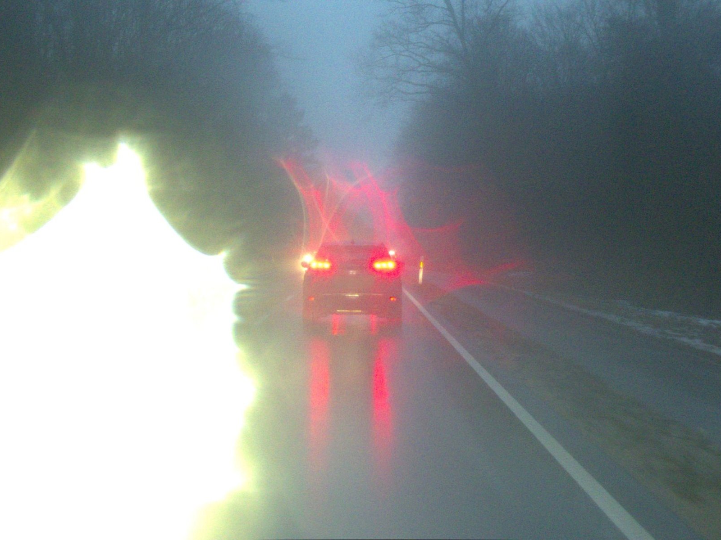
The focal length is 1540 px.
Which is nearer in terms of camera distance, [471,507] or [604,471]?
[471,507]

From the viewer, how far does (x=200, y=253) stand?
5783 centimetres

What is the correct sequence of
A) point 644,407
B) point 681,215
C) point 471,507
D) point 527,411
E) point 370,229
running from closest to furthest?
point 471,507
point 527,411
point 644,407
point 370,229
point 681,215

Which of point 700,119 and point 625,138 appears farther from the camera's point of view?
point 625,138

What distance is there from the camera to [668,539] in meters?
7.81

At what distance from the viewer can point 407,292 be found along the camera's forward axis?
26023 mm

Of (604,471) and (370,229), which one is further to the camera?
(370,229)

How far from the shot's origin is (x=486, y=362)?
64.3ft

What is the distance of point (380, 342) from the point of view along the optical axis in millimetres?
26053

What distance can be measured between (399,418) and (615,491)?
16.5 metres

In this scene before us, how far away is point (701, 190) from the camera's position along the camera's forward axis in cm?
4371

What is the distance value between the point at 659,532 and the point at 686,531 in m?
0.72

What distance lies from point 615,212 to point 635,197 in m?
0.97

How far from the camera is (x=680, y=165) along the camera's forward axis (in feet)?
146

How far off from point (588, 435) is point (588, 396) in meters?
3.20

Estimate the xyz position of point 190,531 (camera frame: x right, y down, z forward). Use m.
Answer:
(-0.91, 1.39, 8.27)

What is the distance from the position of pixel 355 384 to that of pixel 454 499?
54.2 ft

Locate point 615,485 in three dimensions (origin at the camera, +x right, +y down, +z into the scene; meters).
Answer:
(1.56, 1.31, 9.46)

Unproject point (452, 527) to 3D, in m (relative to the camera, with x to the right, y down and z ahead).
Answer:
(0.49, 1.37, 8.24)

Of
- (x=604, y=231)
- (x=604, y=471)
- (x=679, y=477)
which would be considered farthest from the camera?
(x=604, y=231)

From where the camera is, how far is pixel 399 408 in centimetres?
2600

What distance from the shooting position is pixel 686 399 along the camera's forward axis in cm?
852

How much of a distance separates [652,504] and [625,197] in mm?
51216
